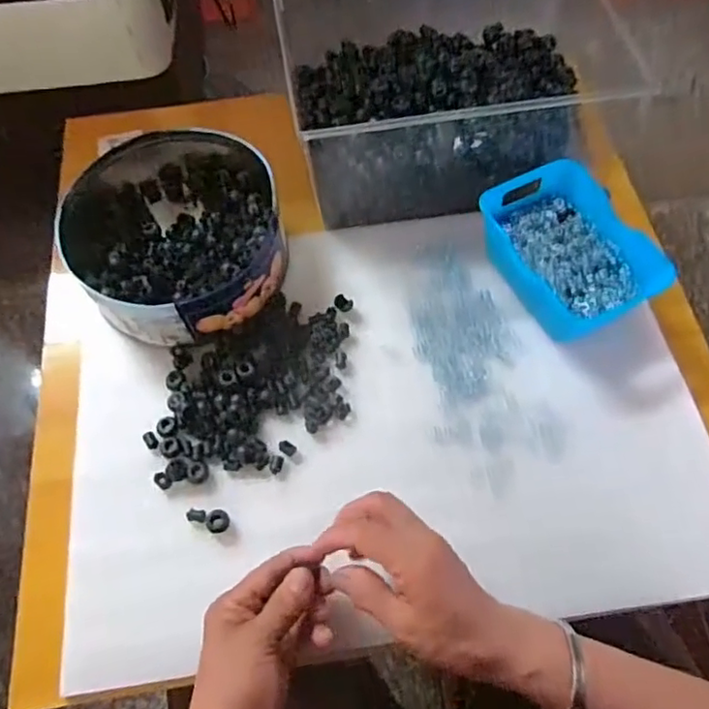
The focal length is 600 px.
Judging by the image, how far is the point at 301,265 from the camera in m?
0.580

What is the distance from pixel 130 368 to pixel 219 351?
79 millimetres

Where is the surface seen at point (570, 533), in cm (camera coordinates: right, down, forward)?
(16.7, 13.8, 46.5)

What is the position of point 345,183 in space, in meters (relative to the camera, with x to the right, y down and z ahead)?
(-0.009, -0.159, 0.560)

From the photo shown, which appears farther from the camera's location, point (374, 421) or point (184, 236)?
point (184, 236)

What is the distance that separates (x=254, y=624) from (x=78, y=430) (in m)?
0.235

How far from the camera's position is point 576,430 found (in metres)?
0.504

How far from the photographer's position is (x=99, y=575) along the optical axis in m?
0.454

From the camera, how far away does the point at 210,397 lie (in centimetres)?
50.3

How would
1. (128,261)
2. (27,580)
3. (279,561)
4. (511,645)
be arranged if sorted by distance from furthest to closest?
(128,261), (27,580), (279,561), (511,645)

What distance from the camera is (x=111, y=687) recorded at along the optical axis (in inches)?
16.93

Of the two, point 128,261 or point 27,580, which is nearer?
point 27,580

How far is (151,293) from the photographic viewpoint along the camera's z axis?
51.7cm

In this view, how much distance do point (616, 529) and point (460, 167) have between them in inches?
12.95

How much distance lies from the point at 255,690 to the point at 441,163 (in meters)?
0.437

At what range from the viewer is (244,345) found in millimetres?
532

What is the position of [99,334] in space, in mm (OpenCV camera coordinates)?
(-230, -18, 544)

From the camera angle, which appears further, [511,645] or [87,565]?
[87,565]

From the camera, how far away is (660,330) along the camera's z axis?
20.70 inches

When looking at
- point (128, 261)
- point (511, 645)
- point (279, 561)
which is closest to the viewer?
point (511, 645)

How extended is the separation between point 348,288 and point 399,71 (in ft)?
0.723

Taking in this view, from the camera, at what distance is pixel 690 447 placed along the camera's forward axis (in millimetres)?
487

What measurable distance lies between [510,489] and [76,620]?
0.343 m
